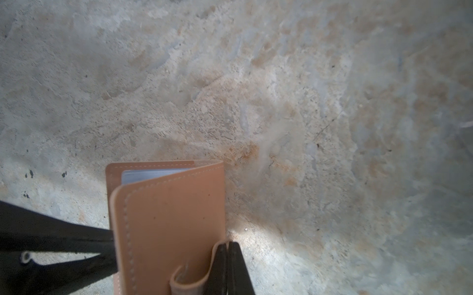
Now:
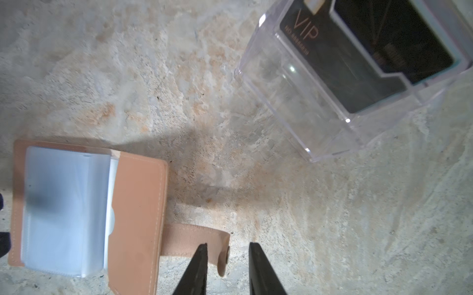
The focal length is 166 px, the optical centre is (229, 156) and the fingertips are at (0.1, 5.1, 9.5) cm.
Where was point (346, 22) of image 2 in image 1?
out of view
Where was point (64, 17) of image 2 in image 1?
[219, 35]
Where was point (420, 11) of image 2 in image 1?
out of view
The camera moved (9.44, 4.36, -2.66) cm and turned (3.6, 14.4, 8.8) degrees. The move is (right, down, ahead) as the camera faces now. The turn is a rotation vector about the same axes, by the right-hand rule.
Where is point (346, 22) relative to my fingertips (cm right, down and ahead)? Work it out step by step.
Same point in image 1: out of view, so can't triangulate
Depth ≈ 9.9 cm
Right of the camera ≈ 7.0 cm
Down from the camera ≈ -7.5 cm
Offset = (right, down, depth) - fingertips = (7.0, -7.5, 9.9) - (0.1, 5.1, 9.5) = (6.9, -12.6, 0.4) cm
Is that point where the fingertips would close? no
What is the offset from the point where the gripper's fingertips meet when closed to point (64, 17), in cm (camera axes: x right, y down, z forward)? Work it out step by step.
Same point in image 1: (219, 35)
Lens distortion: small
With the camera's turn undone = (219, 35) rotated by (-3.6, -14.4, -8.8) degrees = (159, 50)
Disparity in x = 159 - 64 = 95 px
Pixels from centre = 159 - 229 = -70 px
Depth = (focal length × move right - pixels from centre × move ahead) / disparity = (166 × 9.44 - (-70) × (-2.66)) / 95 = (1567.04 - 186.2) / 95 = 1380.84 / 95 = 14.5 cm
Right of the camera ≈ -14.4 cm
Down from the camera ≈ -11.4 cm
Offset = (right, down, depth) - fingertips = (-14.4, -11.4, 14.5) - (0.1, 5.1, 9.5) = (-14.5, -16.5, 5.0) cm
Is that point where the fingertips would close? no
